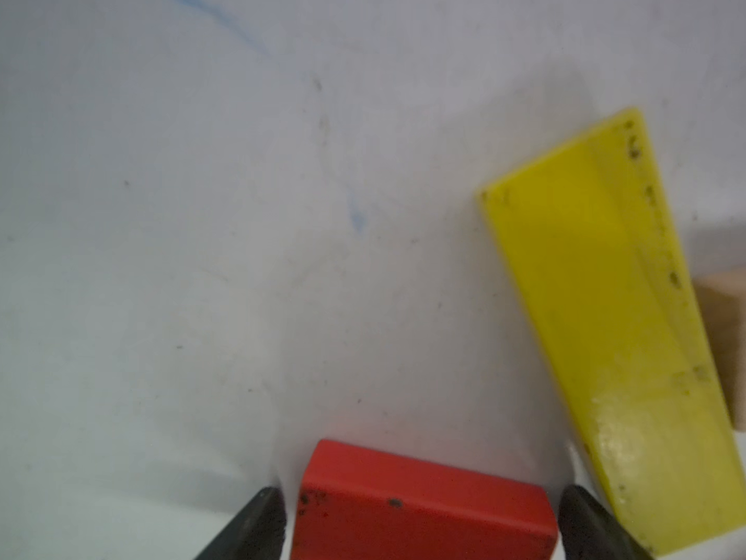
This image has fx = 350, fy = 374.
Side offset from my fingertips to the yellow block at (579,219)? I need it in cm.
2.8 right
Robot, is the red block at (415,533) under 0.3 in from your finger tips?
Nope
